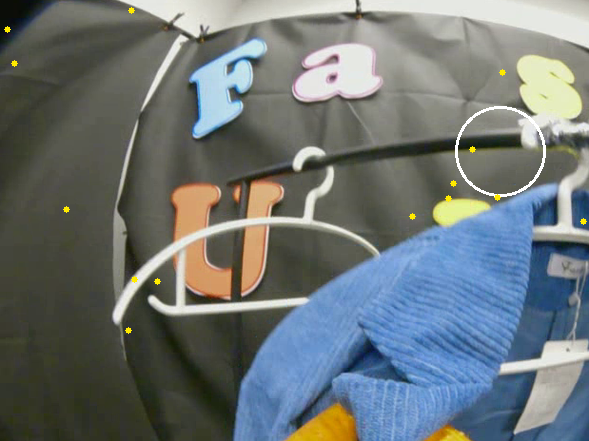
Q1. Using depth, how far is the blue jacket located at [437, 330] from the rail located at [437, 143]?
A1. 16.4 cm

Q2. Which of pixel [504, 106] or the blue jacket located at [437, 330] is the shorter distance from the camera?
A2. the blue jacket located at [437, 330]

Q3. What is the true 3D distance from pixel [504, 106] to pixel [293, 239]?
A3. 57.6 cm

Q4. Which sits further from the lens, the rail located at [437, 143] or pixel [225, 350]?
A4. pixel [225, 350]

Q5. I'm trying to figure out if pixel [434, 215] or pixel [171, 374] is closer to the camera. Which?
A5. pixel [434, 215]

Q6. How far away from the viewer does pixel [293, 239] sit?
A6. 62.4 cm

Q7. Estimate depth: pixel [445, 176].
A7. 54.1 cm

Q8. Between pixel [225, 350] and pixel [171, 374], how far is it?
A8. 23.1 cm

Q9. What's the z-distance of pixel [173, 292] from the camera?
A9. 70.5 cm

